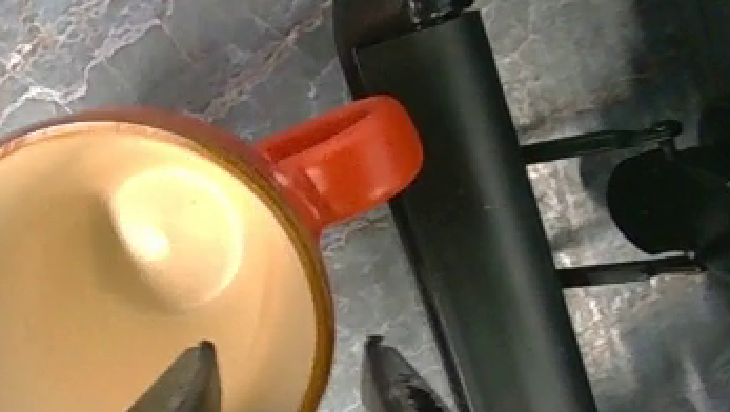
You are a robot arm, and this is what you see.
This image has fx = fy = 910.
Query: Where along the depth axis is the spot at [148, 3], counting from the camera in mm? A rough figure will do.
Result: 178 mm
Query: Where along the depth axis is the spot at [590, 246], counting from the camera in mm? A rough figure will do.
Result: 185 mm
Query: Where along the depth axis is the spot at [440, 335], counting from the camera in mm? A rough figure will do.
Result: 173 mm
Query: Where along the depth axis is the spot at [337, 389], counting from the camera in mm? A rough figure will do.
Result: 193 mm
